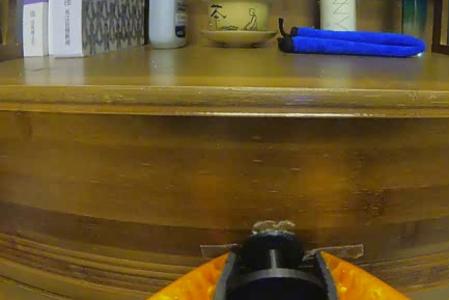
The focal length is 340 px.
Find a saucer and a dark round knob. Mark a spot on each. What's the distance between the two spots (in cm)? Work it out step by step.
Saucer: pixel (240, 38), depth ~ 34.5 cm
Dark round knob: pixel (274, 289), depth ~ 10.9 cm
Offset across the image ~ 16.7 cm
Depth offset = 34.5 - 10.9 = 23.6 cm
Straight-line distance = sqrt(offset across the image**2 + depth offset**2) = sqrt(16.7**2 + 23.6**2) = 28.9 cm
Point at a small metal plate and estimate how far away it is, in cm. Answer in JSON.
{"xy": [275, 229], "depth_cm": 14.1}
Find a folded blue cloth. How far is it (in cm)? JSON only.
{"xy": [351, 42], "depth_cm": 30.7}
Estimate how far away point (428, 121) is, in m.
0.13
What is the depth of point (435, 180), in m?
0.14
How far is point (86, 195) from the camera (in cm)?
13.3
